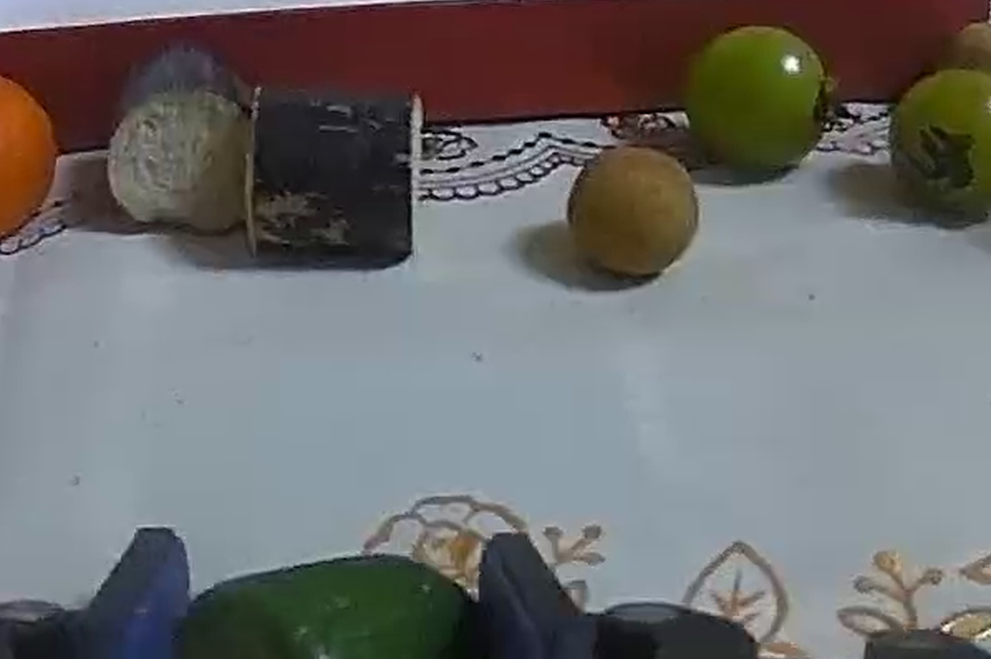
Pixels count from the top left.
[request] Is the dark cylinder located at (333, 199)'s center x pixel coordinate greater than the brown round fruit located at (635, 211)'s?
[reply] no
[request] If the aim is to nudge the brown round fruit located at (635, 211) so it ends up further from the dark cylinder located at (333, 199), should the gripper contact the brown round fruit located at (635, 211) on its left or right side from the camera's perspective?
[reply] left
